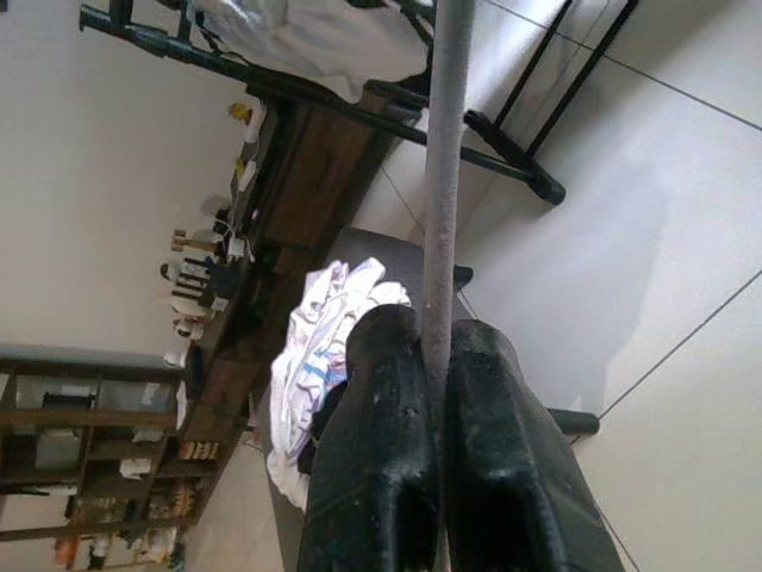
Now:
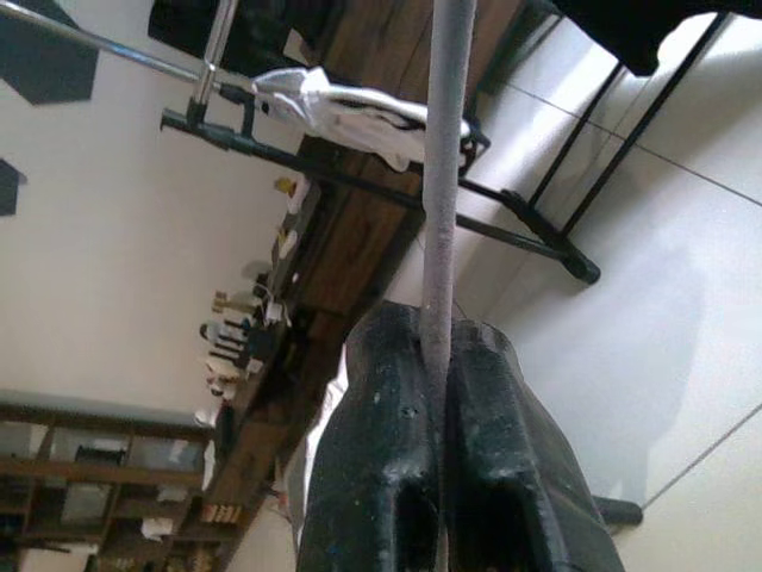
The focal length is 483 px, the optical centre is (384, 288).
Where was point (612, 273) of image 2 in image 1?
[577, 192]
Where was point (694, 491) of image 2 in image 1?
[648, 399]
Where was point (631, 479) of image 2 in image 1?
[590, 392]
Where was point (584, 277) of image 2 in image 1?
[549, 197]
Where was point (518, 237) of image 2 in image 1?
[484, 157]
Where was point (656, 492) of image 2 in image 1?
[612, 403]
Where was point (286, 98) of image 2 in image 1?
[223, 1]
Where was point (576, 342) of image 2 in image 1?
[540, 264]
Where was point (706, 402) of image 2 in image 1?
[663, 314]
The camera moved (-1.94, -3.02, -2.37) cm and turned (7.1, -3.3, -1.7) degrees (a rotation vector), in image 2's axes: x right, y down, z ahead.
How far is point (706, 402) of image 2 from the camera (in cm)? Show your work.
Match in image 1: (663, 314)
Lens distortion: small
With the camera's turn undone = (663, 314) rotated by (-7.1, 3.3, 1.7) degrees = (704, 386)
Parallax in y = 386 - 402 = -16 px
Pixels from centre = 386 - 288 = 98 px
Depth = (focal length * move down - pixels from centre * move ahead) / parallax = (483 * (-3.02) - 98 * (-2.37)) / (-16) = (-1458.66 - (-232.26)) / (-16) = -1226.4 / (-16) = 76.7 cm
